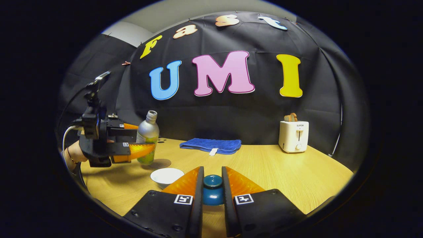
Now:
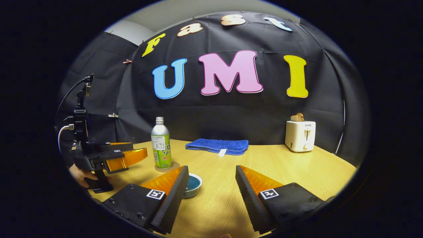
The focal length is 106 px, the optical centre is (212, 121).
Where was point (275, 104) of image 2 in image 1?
[267, 104]
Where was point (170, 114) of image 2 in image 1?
[165, 115]
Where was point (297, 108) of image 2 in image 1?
[292, 108]
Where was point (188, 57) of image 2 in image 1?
[183, 59]
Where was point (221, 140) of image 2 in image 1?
[215, 140]
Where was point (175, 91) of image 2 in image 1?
[170, 92]
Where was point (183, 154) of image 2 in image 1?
[176, 152]
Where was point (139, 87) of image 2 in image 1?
[137, 88]
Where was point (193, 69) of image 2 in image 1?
[187, 71]
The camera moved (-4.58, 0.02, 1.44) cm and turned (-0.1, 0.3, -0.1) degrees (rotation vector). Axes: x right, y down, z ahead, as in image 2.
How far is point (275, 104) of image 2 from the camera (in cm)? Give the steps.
Same point in image 1: (267, 104)
Lens distortion: too large to triangulate
Estimated depth ≈ 49.7 cm
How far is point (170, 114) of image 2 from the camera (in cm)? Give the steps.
Same point in image 1: (165, 115)
Lens distortion: small
With the camera's turn undone = (165, 115) rotated by (0.1, -0.3, 0.1) degrees = (164, 115)
Disparity in x = 164 − 170 = -6 px, too small to triangulate
Estimated depth ≈ 76.6 cm
